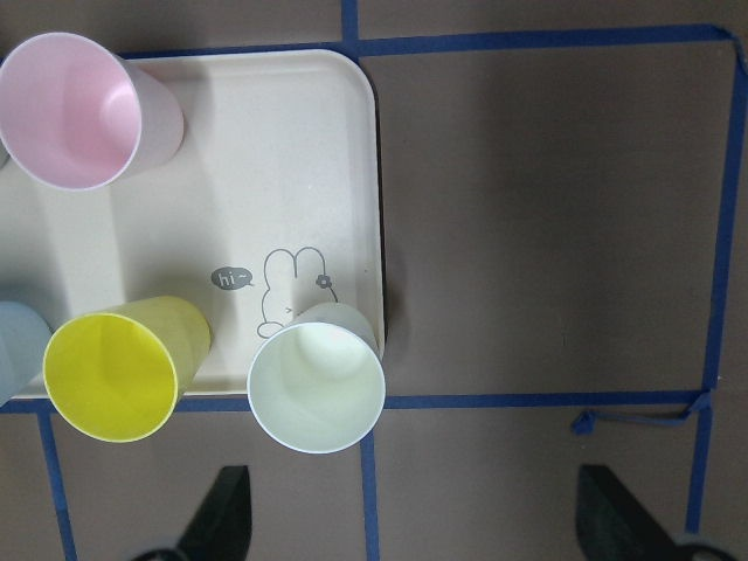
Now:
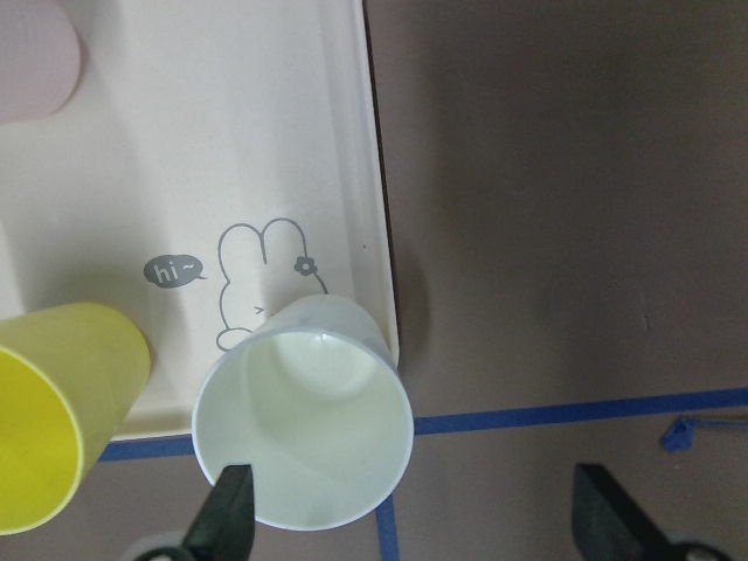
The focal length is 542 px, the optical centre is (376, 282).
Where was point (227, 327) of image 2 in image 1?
[265, 321]
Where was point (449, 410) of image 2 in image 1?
[419, 392]
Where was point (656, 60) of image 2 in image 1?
[575, 158]
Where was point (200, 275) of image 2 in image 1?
[250, 282]
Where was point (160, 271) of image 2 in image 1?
[222, 278]
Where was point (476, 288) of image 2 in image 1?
[442, 305]
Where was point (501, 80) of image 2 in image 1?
[467, 164]
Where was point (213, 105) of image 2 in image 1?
[269, 168]
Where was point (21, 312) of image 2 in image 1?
[123, 301]
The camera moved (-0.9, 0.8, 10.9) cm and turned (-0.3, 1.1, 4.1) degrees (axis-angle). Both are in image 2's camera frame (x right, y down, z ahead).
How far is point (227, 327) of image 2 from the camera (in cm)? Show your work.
Same point in image 1: (265, 321)
Lens distortion: small
Without the rotation = (265, 321) rotated by (0.3, -1.1, -4.1) degrees = (257, 327)
Parallax in x = 257 - 227 = 30 px
Pixels from centre = 257 - 376 = -119 px
Depth = (focal length · move right - pixels from centre · move ahead) / parallax = (542 · (-0.9) - (-119) · 10.9) / 30 = (-487.8 - (-1297.1)) / 30 = 809.3 / 30 = 27.0 cm
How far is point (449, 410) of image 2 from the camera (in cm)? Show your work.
Same point in image 1: (419, 392)
Lens distortion: small
Without the rotation = (419, 392) rotated by (0.3, -1.1, -4.1) degrees = (416, 386)
Parallax in x = 416 - 449 = -33 px
Pixels from centre = 416 - 376 = 40 px
Depth = (focal length · move right - pixels from centre · move ahead) / parallax = (542 · (-0.9) - 40 · 10.9) / (-33) = (-487.8 - 436) / (-33) = -923.8 / (-33) = 28.0 cm
